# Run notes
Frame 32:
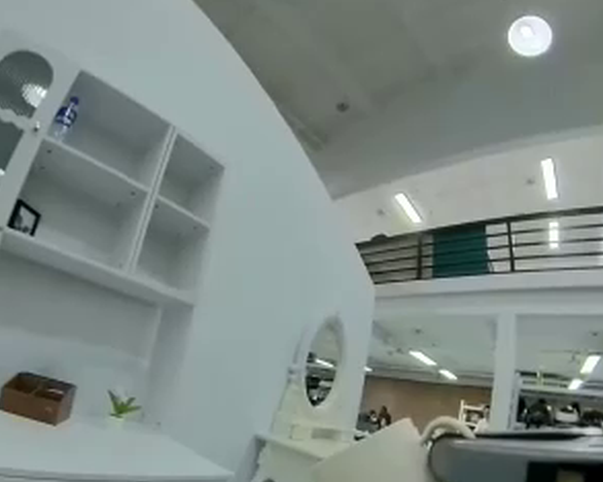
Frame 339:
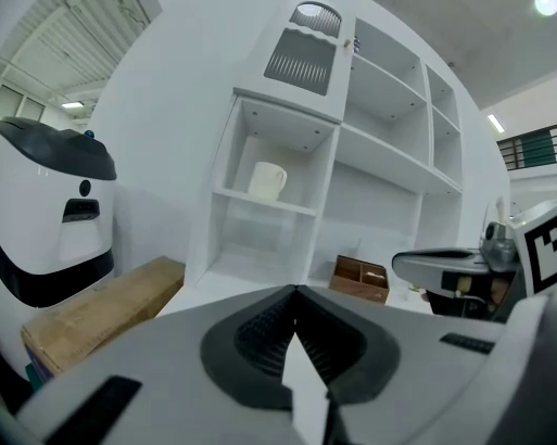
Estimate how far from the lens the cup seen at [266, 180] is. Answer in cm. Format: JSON {"result_cm": 40}
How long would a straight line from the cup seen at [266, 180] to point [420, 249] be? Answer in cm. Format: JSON {"result_cm": 86}
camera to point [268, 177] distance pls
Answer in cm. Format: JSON {"result_cm": 40}
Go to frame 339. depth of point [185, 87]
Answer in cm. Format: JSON {"result_cm": 61}
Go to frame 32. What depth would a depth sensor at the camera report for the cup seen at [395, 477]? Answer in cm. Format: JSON {"result_cm": 15}
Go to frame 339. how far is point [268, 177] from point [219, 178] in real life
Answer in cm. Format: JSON {"result_cm": 12}
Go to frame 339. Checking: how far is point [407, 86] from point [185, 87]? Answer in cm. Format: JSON {"result_cm": 102}
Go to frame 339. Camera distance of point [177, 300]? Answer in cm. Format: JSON {"result_cm": 31}
